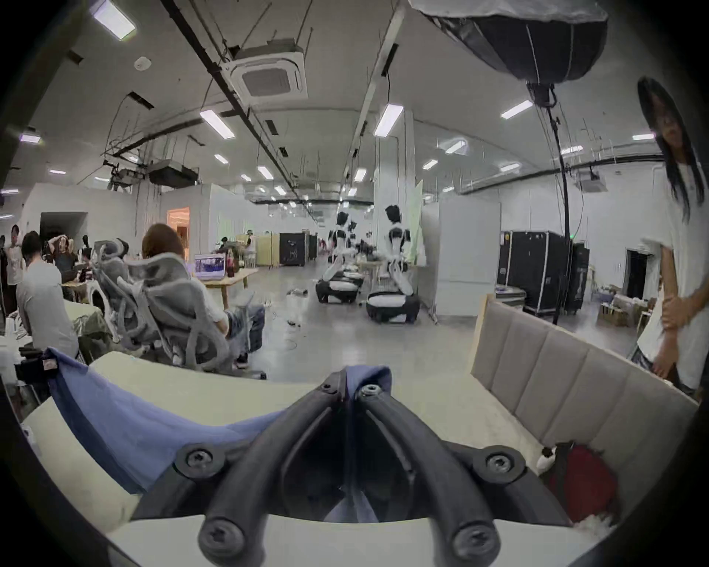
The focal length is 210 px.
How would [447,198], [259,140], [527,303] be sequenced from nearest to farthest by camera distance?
1. [447,198]
2. [527,303]
3. [259,140]

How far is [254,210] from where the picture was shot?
6.639 metres

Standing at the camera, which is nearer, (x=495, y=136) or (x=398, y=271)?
(x=398, y=271)

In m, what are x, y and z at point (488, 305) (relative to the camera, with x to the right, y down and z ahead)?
(0.545, 0.090, 0.744)

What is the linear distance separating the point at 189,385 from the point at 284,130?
23.619 feet

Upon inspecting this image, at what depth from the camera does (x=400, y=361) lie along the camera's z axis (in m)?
1.770

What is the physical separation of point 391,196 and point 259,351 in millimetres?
4955

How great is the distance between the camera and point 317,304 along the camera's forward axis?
11.087ft

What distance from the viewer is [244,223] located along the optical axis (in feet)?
21.351

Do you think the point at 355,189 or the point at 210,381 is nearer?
the point at 210,381

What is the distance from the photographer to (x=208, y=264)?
5.010 feet

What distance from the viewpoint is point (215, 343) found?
0.876m

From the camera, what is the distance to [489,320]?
0.722 metres

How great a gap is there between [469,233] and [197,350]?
119.42 inches

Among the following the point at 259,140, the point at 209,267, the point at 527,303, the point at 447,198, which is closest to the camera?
the point at 209,267

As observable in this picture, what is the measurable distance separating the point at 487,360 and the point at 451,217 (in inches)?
88.18

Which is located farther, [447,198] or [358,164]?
[358,164]

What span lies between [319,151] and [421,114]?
3.659m

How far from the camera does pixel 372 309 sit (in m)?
2.690

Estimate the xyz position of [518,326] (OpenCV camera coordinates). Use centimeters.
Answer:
(55.8, 14.5, 56.4)

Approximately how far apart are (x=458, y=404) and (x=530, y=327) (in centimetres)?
37.2

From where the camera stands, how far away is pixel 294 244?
22.199ft

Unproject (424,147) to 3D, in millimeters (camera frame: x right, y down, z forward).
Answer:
(2159, -4248, 5415)
